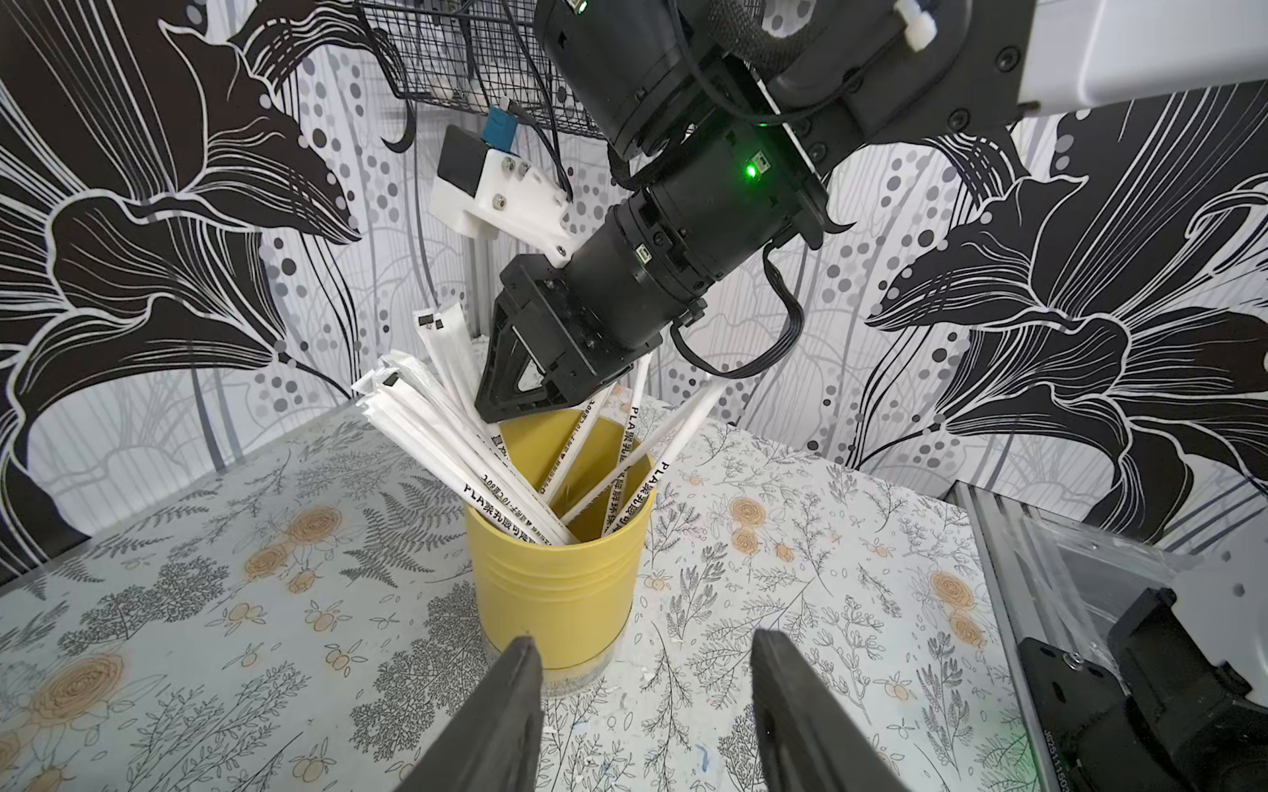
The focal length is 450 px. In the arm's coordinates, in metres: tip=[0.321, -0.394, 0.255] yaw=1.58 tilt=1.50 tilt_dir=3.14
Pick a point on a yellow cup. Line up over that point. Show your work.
Yellow cup: pixel (555, 590)
Going straight down, the gripper lands: below the image
Offset right in the image ≈ -0.027 m
Offset up in the image ≈ 0.097 m
Image right, in the arm's axes = (cos(yaw), sin(yaw)) = (cos(1.58), sin(1.58)) = (-0.009, 1.000)
Image up, in the arm's axes = (-sin(yaw), cos(yaw)) = (-1.000, -0.009)
Move = offset right · image right + offset up · image up = -0.027 · (-0.009, 1.000) + 0.097 · (-1.000, -0.009) = (-0.097, -0.028) m
Goal = tip + move = (0.321, -0.394) + (-0.097, -0.028) = (0.224, -0.422) m
Distance to move = √((-0.097)² + (-0.028)²) = 0.101 m
Lined up to begin with (within 0.02 m)? 0.101 ≥ 0.02, so no
